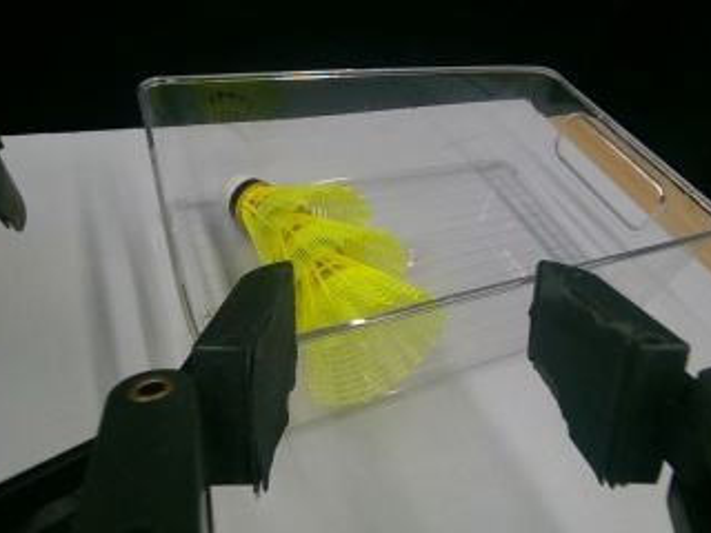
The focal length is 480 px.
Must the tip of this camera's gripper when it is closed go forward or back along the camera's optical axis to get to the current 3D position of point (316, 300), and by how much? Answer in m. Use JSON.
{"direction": "forward", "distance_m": 0.090}

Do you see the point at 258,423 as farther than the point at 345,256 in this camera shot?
No

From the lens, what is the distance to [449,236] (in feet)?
1.000

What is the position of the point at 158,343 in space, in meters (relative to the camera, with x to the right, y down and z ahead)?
(-0.090, 0.035, 0.223)

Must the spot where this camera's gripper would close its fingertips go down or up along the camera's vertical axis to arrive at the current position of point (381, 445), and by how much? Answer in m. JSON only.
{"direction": "down", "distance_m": 0.069}

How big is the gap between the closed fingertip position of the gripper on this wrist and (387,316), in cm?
4.8

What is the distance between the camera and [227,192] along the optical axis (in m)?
0.275

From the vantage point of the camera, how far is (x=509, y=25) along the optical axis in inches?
39.23

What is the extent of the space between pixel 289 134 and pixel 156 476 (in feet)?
0.847

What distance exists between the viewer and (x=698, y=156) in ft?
4.289

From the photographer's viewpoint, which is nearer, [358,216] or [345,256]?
[345,256]

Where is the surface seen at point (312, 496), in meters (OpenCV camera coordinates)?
(-0.017, 0.091, 0.191)

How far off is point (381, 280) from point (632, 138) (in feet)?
0.614

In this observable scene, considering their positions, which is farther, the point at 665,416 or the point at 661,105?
the point at 661,105

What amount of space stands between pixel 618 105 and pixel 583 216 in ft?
3.729

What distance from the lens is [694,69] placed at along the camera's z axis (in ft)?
3.810

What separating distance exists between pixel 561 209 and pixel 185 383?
33.2 centimetres

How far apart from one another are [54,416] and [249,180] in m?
0.139

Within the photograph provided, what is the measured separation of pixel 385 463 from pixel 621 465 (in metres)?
0.147

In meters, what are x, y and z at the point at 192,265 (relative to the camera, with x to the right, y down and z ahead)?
(-0.085, -0.001, 0.255)

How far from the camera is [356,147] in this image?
0.318 meters

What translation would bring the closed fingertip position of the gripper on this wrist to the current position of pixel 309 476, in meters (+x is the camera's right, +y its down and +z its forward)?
(-0.031, 0.077, 0.084)

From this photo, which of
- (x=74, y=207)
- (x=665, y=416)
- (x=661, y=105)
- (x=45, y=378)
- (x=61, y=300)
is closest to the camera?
(x=665, y=416)

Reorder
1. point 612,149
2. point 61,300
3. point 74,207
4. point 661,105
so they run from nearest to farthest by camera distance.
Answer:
point 61,300
point 74,207
point 612,149
point 661,105

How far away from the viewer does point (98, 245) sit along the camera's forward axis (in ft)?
0.832

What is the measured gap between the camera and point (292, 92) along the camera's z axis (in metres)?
0.261

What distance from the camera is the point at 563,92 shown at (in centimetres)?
31.1
